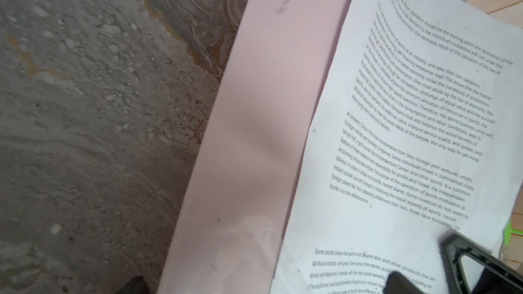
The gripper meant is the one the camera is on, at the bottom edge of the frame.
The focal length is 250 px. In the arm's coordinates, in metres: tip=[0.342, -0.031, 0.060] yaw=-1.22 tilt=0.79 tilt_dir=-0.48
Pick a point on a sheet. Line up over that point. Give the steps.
Sheet: pixel (442, 79)
Where the gripper would land: (209, 252)
Offset right in the picture ≈ 0.178 m
Offset up in the picture ≈ 0.106 m
Picture right, in the arm's axes = (cos(yaw), sin(yaw)) = (cos(-1.22), sin(-1.22)) = (0.344, -0.939)
Picture up, in the arm's axes = (-sin(yaw), cos(yaw)) = (0.939, 0.344)
Move = offset right × picture right + offset up × picture up = 0.178 × (0.344, -0.939) + 0.106 × (0.939, 0.344) = (0.161, -0.131) m
Target = tip + move = (0.342, -0.031) + (0.161, -0.131) = (0.503, -0.162) m
Length of the move = √(0.161² + (-0.131)²) = 0.208 m
Lined up already (within 0.02 m)? 0.208 ≥ 0.02, so no
